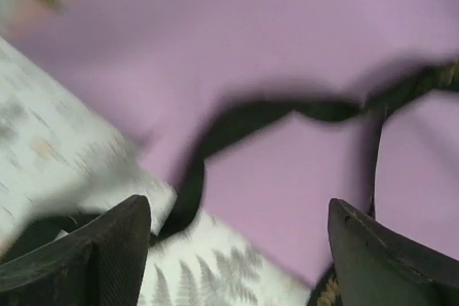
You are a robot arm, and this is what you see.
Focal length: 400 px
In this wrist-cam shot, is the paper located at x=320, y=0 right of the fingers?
yes
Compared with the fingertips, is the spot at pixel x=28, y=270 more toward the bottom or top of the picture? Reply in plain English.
The spot at pixel x=28, y=270 is closer to the bottom edge than the fingertips.
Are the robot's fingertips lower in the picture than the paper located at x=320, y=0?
Yes.
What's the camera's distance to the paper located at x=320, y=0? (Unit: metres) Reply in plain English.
The paper located at x=320, y=0 sits about 0.262 meters away.
